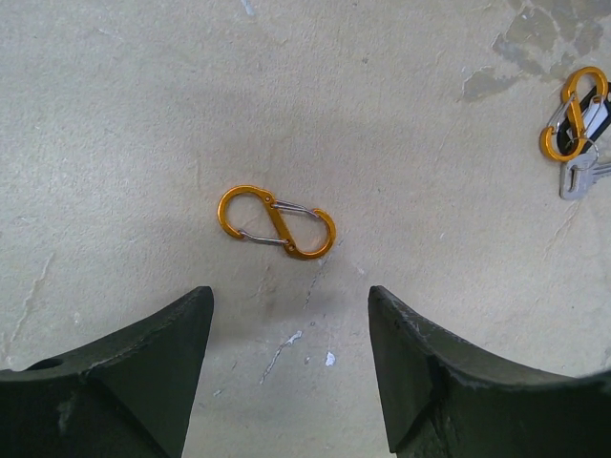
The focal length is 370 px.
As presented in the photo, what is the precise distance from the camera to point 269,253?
161 millimetres

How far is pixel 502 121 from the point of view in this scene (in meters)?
0.18

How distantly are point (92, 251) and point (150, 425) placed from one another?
80 mm

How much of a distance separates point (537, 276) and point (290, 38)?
0.18 meters

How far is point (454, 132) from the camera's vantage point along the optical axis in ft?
0.58

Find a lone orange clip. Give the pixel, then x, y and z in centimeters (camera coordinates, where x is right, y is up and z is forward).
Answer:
(277, 221), at (-1.4, 0.4, 15.8)

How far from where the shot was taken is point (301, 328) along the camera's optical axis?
170 millimetres

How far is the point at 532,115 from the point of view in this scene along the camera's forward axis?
19.0 centimetres

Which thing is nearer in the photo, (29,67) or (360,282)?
(29,67)

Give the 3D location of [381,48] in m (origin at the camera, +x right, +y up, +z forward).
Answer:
(0.031, 0.081, 0.162)

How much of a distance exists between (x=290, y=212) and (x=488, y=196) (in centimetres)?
10.4

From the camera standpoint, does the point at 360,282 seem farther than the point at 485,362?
Yes

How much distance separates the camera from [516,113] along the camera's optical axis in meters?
0.19

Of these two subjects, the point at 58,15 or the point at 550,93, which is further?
the point at 550,93

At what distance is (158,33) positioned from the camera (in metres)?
0.14

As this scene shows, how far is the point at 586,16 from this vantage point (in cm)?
19.0

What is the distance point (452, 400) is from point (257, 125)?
123 mm

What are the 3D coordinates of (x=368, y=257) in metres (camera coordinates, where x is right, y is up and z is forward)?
(0.027, -0.012, 0.175)
